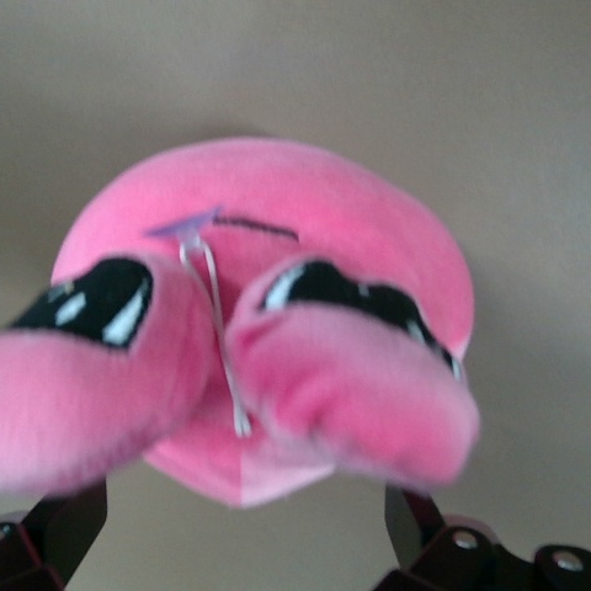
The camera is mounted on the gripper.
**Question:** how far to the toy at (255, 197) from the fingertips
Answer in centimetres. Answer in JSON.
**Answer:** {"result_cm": 9.2}

